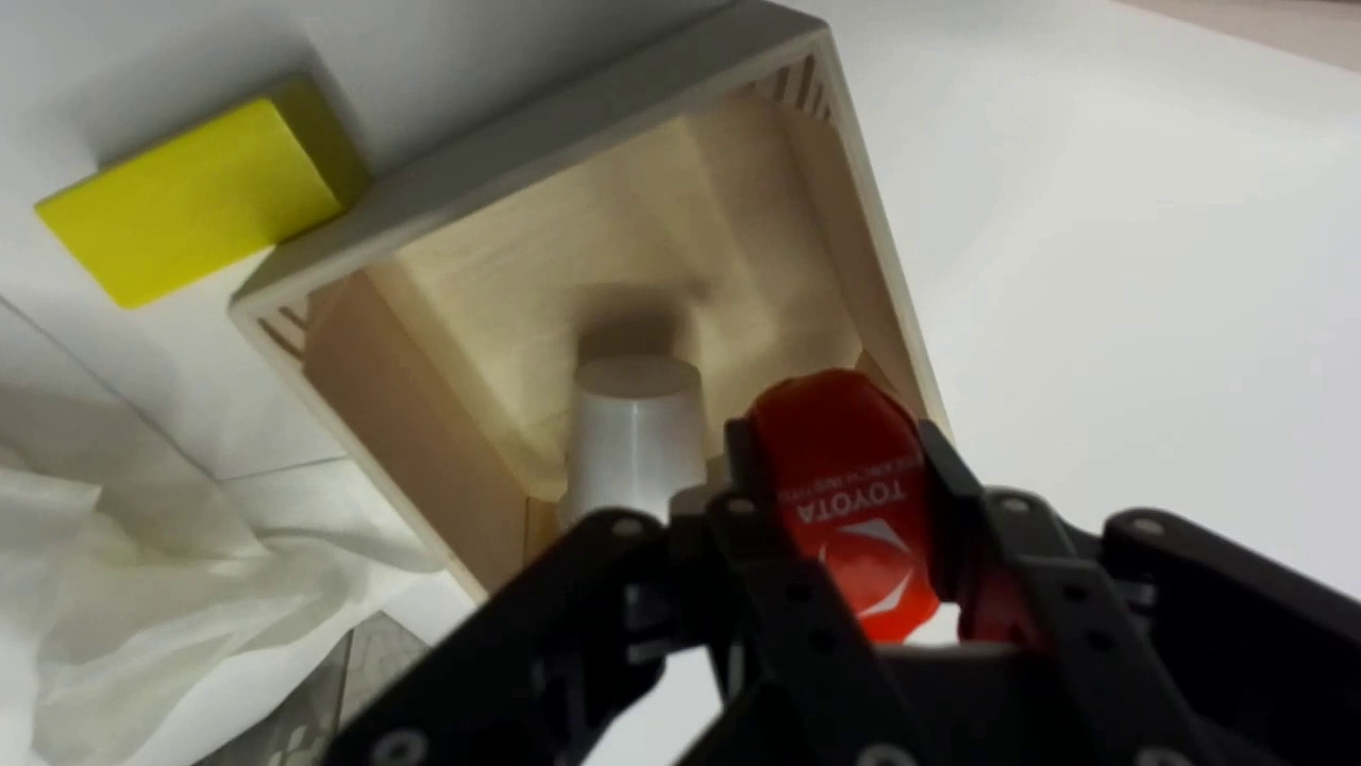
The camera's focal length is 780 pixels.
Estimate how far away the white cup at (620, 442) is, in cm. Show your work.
True size ≈ 3.7 cm
Edges: (569, 442), (703, 442)
Apparent size = 703 − 569 = 134 px
Depth = focal length × true size ÷ apparent size = 780 × 3.7 ÷ 134 = 21.5 cm
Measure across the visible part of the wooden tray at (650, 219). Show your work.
True size ≈ 12.8 cm
Edges: (317, 411), (877, 198)
Apparent size = √((877 − 317)² + (411 − 198)²) = 599 px
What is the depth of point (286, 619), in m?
0.22
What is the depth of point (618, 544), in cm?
11.5
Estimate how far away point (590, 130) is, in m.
0.15
